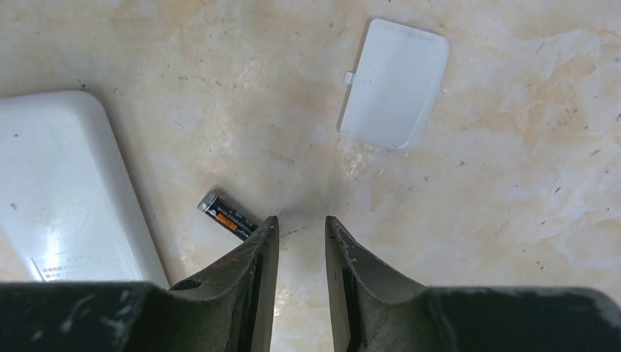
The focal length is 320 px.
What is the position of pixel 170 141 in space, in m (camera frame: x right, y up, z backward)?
(-0.062, 0.016, -0.140)

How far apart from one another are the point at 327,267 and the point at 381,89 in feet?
0.258

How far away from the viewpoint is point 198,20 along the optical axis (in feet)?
0.406

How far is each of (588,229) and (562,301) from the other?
0.181 metres

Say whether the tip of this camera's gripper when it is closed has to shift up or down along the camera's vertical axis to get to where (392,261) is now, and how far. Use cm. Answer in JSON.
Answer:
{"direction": "down", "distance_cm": 2.4}

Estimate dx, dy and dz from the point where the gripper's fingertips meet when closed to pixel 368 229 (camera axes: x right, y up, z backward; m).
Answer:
(0.033, -0.006, -0.011)

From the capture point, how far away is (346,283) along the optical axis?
3.07 inches

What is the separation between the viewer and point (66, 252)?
0.137 meters

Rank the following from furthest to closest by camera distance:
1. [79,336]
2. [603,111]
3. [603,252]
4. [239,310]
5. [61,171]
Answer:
[603,252] > [603,111] > [61,171] > [239,310] > [79,336]

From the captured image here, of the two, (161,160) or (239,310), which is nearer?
(239,310)

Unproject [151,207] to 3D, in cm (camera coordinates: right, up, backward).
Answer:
(-7.6, -1.4, -15.0)

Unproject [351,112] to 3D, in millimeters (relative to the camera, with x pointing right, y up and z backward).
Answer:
(17, 28, -135)

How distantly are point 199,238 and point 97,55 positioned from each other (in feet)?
0.298

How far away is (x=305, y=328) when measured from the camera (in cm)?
18.1

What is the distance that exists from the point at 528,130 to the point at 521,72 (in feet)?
0.090

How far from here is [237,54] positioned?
0.422 feet

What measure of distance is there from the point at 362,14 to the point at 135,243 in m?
0.136

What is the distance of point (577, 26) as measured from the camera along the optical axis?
13.1 cm

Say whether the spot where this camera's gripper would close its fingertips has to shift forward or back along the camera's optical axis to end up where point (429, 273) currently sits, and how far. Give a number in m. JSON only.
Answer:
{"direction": "forward", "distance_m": 0.022}

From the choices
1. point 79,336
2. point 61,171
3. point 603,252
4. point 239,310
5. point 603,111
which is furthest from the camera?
point 603,252

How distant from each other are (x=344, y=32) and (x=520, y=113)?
0.088m

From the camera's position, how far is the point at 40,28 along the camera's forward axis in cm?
12.2

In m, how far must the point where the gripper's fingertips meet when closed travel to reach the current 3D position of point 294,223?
0.009

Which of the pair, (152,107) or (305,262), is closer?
(152,107)

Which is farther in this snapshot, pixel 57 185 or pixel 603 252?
pixel 603 252

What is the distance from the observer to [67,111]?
11.7 cm

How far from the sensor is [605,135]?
14.8cm
